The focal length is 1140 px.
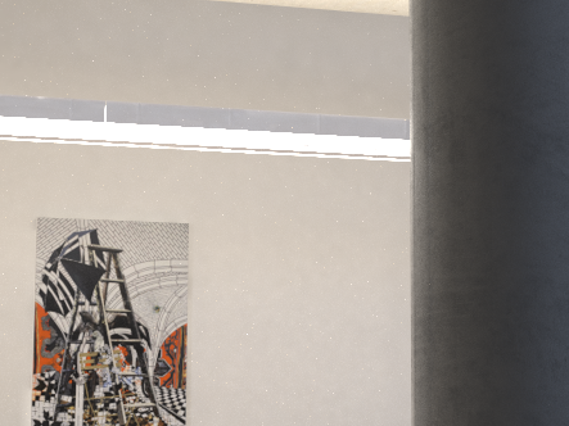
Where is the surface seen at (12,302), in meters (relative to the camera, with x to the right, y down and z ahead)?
(-1.27, 0.42, 5.24)

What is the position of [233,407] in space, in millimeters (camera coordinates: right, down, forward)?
(-248, 940, 5473)

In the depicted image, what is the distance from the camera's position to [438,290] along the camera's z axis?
1206mm

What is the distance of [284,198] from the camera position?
5.69m

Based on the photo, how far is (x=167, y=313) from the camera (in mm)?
5395

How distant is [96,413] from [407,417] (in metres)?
1.56

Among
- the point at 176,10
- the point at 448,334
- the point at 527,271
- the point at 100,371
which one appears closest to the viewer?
the point at 527,271

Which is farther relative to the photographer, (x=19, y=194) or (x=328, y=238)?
(x=328, y=238)

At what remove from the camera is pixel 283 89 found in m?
5.76

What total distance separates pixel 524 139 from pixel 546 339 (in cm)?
19

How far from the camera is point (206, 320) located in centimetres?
549

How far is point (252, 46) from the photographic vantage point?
5.74 metres

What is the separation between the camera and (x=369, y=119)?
160 inches

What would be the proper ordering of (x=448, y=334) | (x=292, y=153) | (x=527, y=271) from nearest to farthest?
(x=527, y=271), (x=448, y=334), (x=292, y=153)

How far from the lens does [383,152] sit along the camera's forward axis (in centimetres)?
413

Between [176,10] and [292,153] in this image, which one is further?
[176,10]

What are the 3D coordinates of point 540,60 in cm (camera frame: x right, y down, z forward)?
(24, -14, 112)

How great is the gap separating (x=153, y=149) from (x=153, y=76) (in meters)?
0.36

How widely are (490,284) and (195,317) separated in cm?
441

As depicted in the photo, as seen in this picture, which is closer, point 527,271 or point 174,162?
point 527,271

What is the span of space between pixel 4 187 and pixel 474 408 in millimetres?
4436

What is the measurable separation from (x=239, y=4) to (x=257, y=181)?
0.90 metres

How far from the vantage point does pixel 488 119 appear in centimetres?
116
